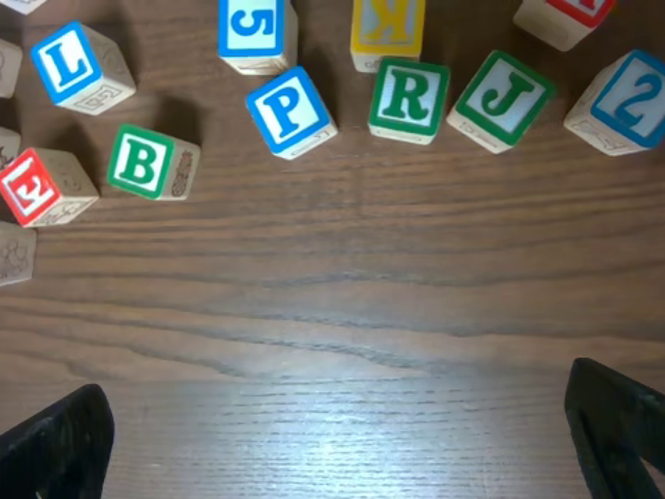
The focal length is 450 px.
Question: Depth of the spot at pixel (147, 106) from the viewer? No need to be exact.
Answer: Roughly 238 mm.

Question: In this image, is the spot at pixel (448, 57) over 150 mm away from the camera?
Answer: Yes.

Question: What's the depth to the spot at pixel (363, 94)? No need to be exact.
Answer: Roughly 222 mm.

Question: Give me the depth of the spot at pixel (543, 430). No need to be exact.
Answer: Roughly 228 mm.

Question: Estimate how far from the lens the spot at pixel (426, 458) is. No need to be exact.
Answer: Roughly 239 mm.

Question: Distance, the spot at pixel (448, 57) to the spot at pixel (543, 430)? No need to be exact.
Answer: Roughly 191 mm.

